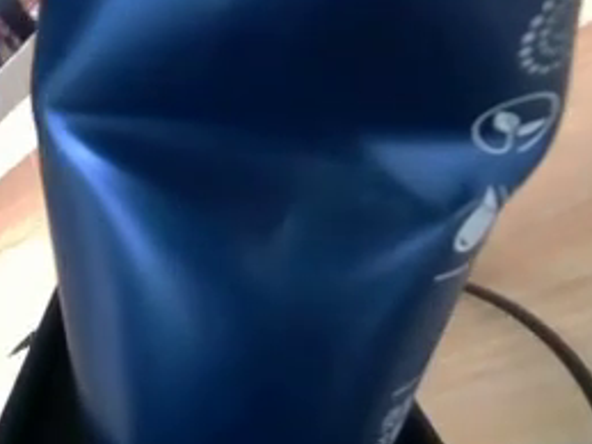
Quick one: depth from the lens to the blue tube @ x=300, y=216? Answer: The depth is 49 millimetres.
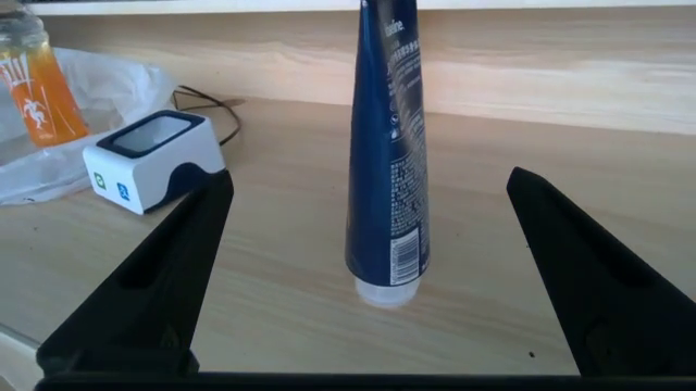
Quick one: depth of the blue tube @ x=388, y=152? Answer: The depth is 183 millimetres.
